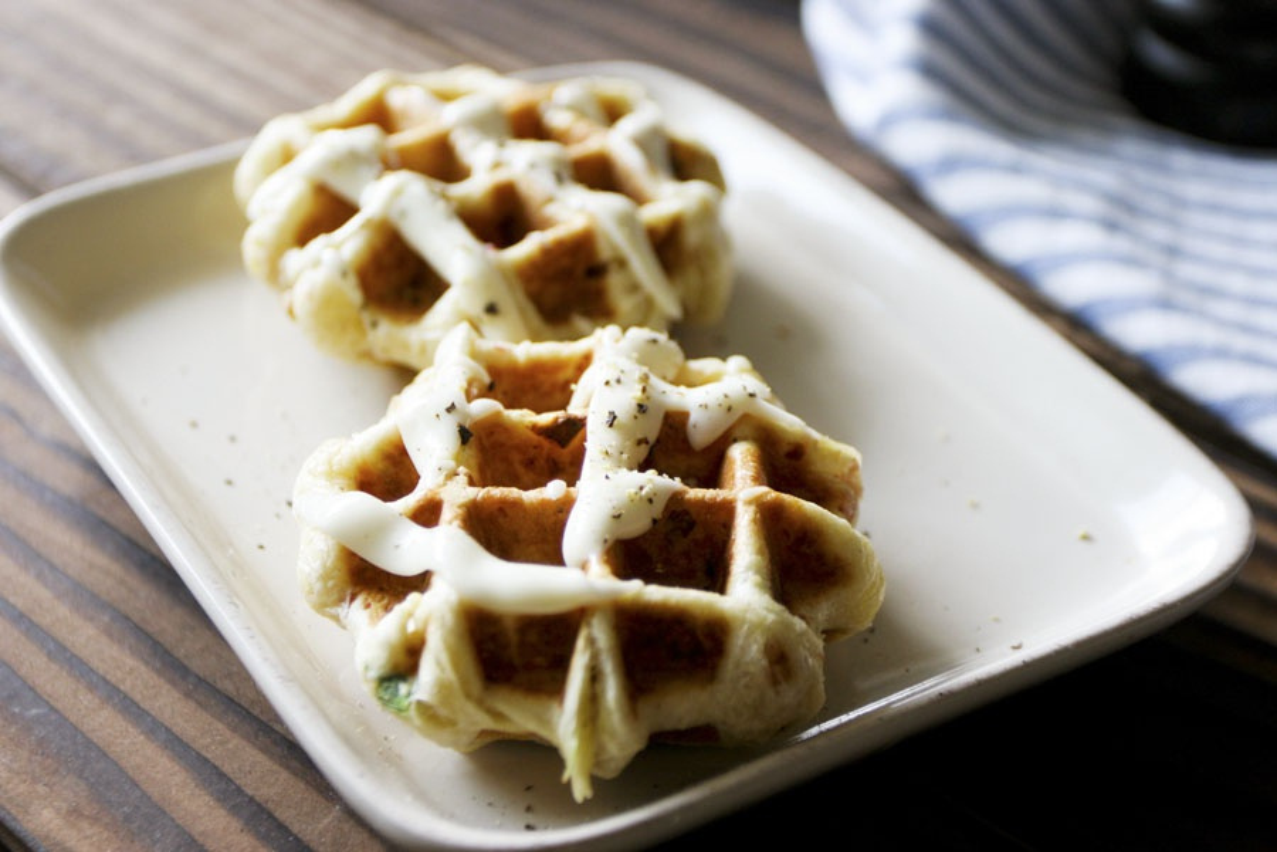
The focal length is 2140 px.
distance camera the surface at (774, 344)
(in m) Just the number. 0.484
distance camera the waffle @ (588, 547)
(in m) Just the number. 0.359
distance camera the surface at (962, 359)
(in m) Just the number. 0.476
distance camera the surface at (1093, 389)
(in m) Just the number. 0.455
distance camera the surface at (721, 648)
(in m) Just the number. 0.352
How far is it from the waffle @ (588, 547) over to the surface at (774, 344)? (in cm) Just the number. 13.6
